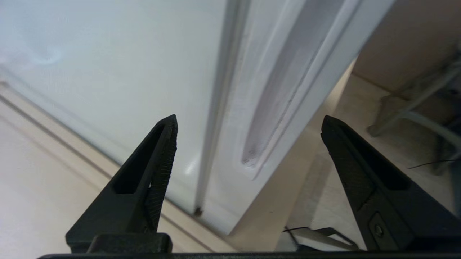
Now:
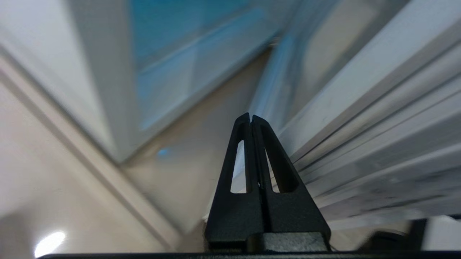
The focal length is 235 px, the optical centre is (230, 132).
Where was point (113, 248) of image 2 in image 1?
out of view
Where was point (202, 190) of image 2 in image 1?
[262, 222]
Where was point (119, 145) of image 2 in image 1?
[192, 195]
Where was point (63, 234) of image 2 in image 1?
out of view
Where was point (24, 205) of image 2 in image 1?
out of view
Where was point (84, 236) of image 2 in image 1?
out of view
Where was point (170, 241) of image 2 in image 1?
out of view
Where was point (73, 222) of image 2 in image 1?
out of view
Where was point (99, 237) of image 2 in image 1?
out of view
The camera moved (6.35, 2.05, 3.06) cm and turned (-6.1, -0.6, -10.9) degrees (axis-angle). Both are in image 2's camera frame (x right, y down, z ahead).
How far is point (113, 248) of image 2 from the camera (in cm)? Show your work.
Same point in image 1: out of view, so can't triangulate
Estimated depth: about 25.0 cm
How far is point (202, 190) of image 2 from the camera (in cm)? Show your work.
Same point in image 1: (262, 222)
Lens distortion: small
With the camera's turn undone = (262, 222) rotated by (6.1, 0.6, 10.9) degrees = (249, 199)
Parallax in x = 249 - 202 = 47 px
Pixels from centre = 249 - 230 = 19 px
Depth = (focal length * move right - pixels from centre * move ahead) / parallax = (235 * 6.35 - 19 * 3.06) / 47 = (1492.25 - 58.14) / 47 = 1434.11 / 47 = 30.5 cm
